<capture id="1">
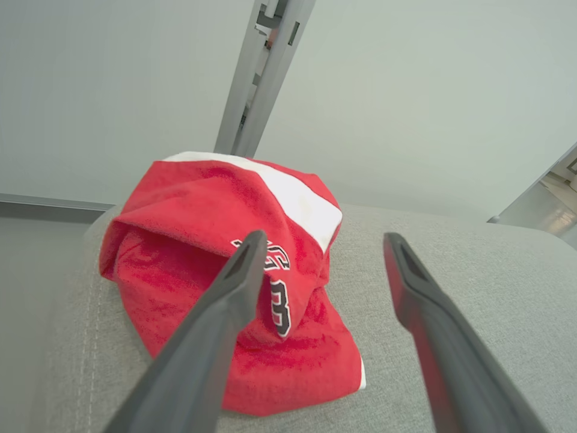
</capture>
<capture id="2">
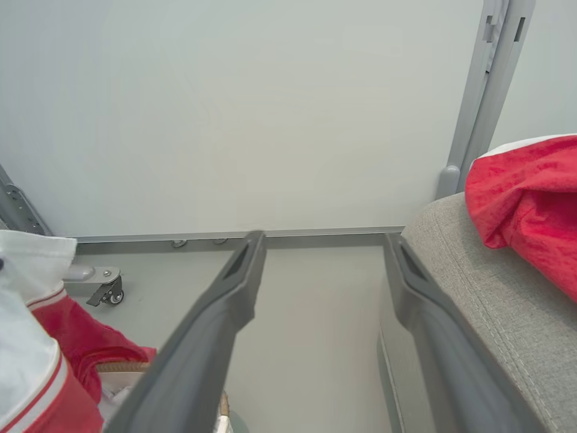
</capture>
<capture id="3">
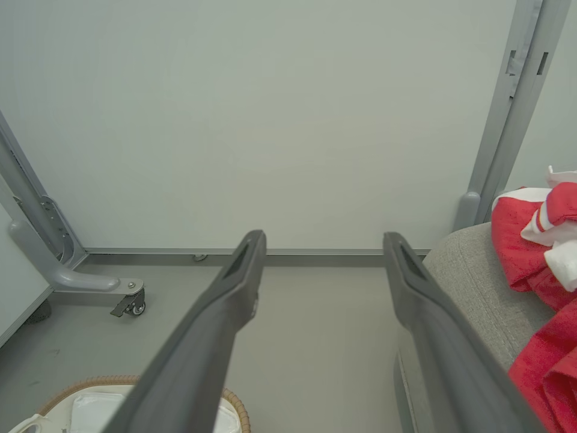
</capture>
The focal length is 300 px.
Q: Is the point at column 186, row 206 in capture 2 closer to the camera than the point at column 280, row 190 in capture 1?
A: no
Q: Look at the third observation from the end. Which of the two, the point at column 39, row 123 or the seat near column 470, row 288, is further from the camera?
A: the point at column 39, row 123
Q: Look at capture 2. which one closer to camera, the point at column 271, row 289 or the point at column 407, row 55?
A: the point at column 407, row 55
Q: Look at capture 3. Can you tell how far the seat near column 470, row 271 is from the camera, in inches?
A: 11.7 inches
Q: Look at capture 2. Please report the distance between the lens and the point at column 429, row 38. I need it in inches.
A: 18.0 inches
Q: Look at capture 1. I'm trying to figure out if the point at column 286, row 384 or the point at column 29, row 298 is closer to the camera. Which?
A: the point at column 286, row 384
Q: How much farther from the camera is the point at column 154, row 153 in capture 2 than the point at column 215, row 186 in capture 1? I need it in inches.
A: 16.8 inches
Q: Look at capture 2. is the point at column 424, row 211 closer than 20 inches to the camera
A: yes
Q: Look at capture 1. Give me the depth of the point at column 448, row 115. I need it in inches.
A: 25.6 inches
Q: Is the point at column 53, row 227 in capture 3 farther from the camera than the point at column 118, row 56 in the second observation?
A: yes
